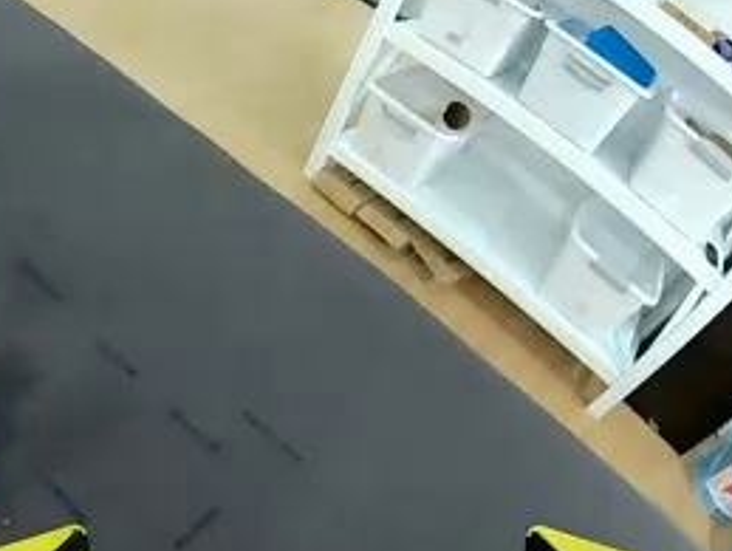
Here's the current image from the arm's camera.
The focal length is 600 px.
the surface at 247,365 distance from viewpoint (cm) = 36.7
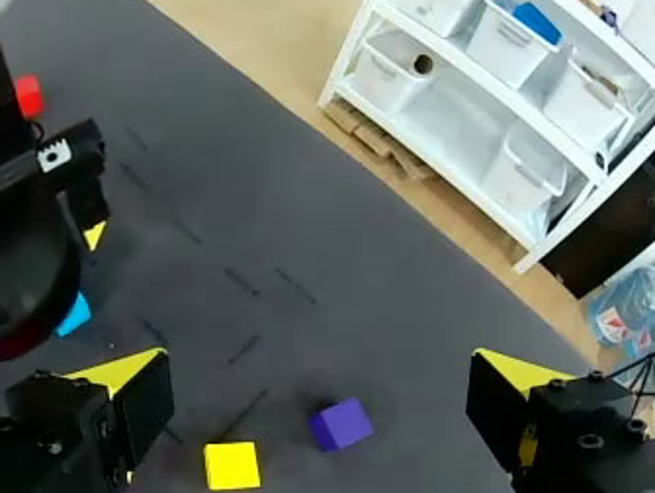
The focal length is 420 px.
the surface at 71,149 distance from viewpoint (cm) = 16.5
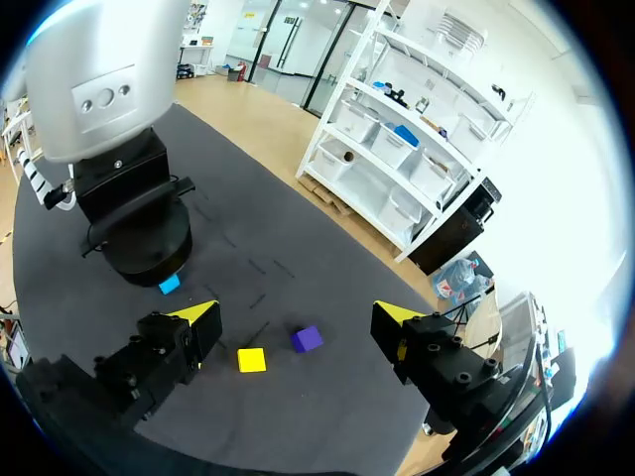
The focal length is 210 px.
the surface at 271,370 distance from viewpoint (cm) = 23.9
